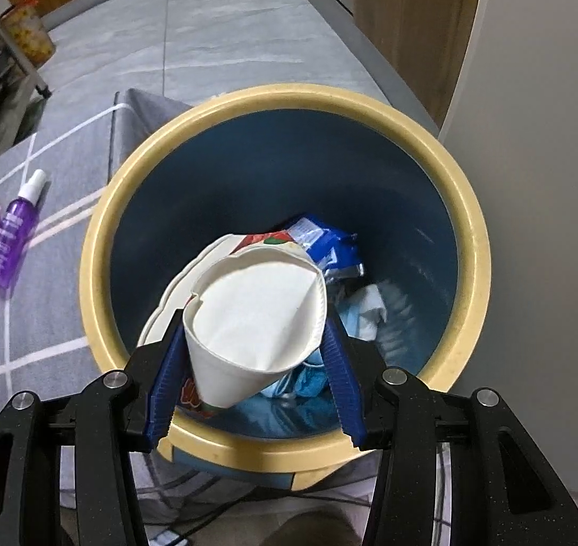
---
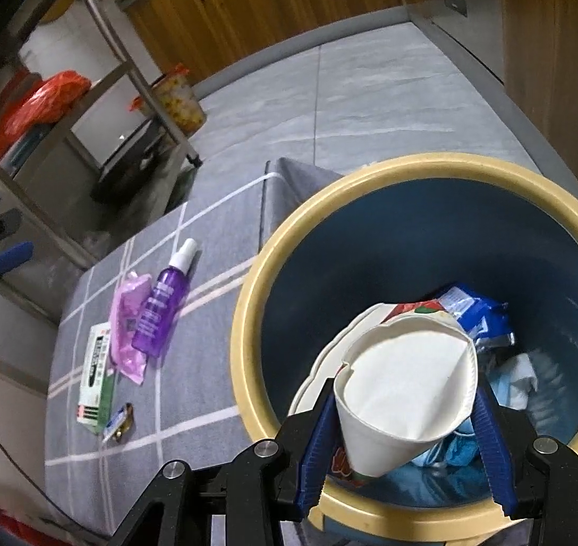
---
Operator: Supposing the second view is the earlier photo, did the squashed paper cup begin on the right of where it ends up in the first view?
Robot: Yes.
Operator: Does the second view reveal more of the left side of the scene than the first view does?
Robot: Yes.
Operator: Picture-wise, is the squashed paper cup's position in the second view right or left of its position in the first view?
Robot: Right.
